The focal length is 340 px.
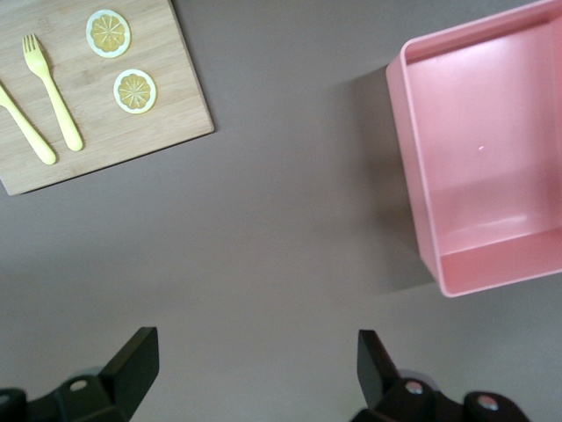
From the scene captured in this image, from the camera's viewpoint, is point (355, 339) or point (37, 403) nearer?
point (37, 403)

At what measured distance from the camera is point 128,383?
0.399ft

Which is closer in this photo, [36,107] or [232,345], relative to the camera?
[36,107]

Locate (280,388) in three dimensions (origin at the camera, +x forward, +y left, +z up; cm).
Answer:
(60.6, 0.5, -31.5)

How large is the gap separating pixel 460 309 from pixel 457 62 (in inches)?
15.01

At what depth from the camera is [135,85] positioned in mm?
467

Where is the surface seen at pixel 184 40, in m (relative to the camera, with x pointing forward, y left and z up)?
(0.463, 0.135, 0.235)

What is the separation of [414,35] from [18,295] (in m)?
0.74

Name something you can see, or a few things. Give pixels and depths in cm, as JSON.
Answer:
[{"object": "bin", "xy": [483, 158], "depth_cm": 49.4}, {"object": "wooden cutting board", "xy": [96, 97], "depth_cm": 47.3}]

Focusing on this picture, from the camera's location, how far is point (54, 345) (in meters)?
0.59

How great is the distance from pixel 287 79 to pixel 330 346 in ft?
1.43

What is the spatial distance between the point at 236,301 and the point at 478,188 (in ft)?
1.36

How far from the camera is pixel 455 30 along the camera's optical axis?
0.36 m

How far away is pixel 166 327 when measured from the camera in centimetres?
58.0

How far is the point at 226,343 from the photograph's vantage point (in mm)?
585

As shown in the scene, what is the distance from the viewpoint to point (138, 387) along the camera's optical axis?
5.12 inches

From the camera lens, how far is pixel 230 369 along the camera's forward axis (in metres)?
0.60

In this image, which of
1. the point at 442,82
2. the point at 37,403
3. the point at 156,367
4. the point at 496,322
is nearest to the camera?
the point at 37,403
